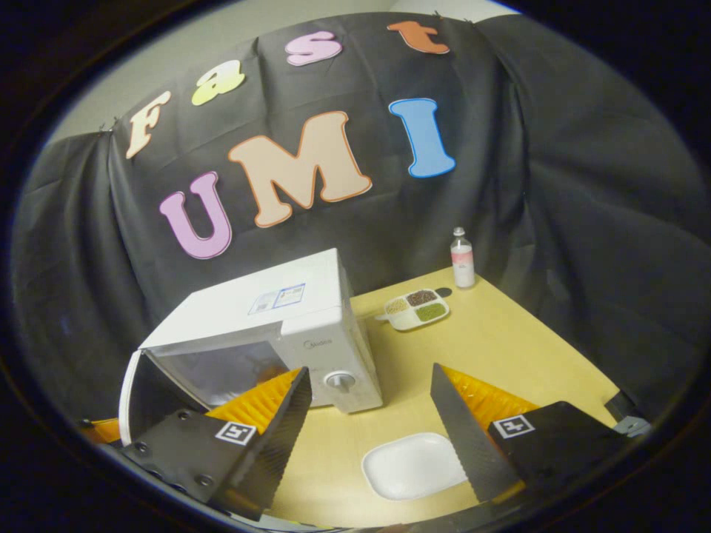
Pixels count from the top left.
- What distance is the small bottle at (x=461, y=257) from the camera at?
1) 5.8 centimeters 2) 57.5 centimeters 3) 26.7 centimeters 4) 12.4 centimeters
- 2
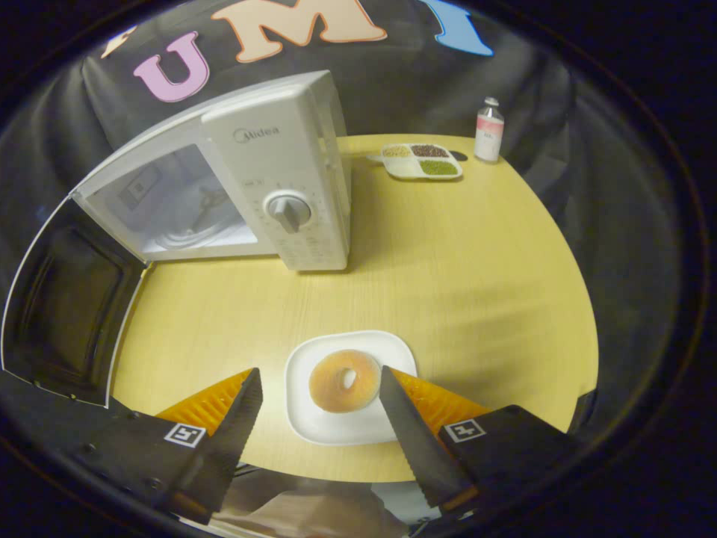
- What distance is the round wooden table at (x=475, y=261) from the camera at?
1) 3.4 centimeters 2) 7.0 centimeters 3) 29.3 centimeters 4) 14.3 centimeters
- 3
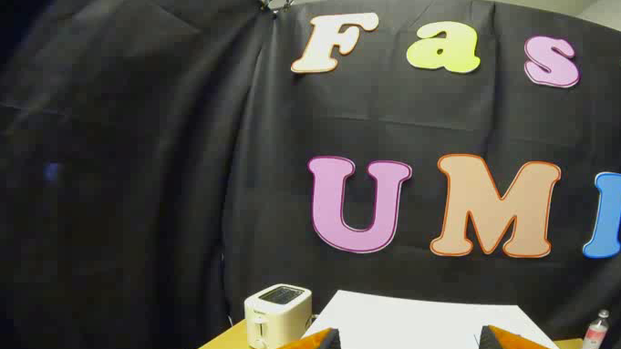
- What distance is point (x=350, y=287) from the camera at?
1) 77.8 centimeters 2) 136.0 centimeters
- 1
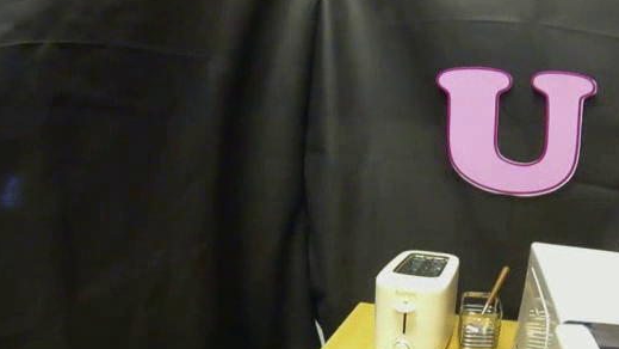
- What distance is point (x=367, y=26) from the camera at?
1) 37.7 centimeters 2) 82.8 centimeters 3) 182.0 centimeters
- 2
